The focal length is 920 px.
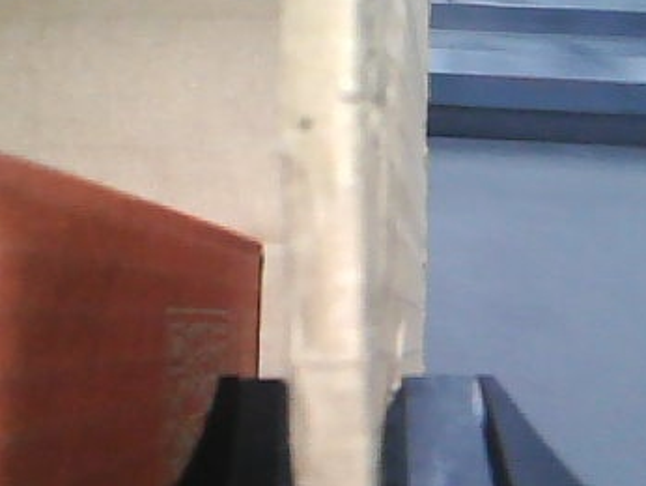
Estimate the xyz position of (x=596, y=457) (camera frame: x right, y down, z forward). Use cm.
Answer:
(18.9, 14.7, 64.4)

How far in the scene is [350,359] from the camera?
79mm

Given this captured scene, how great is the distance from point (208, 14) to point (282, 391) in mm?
218

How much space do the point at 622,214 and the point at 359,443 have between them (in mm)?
775

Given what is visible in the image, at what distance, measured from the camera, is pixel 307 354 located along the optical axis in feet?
0.261

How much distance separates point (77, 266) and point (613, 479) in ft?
1.927

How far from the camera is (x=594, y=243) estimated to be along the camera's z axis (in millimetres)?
784

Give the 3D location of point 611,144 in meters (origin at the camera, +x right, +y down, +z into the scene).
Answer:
(0.272, -0.092, 0.858)

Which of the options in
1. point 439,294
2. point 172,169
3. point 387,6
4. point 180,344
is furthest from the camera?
point 439,294

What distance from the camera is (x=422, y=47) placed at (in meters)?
0.166

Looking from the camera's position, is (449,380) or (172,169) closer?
(449,380)

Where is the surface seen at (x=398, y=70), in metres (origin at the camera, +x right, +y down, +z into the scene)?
(0.009, -0.021, 0.111)

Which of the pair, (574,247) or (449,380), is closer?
(449,380)

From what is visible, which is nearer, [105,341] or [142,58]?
[105,341]

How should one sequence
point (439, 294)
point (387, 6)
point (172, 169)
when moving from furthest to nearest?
point (439, 294) > point (172, 169) > point (387, 6)

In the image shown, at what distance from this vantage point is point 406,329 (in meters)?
0.120

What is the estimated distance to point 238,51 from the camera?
0.296m

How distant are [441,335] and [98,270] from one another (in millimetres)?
626

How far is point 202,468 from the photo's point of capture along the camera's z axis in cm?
9.1

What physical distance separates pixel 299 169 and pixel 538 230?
74.4cm

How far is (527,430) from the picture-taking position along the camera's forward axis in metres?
0.095

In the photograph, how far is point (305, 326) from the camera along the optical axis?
0.080 metres
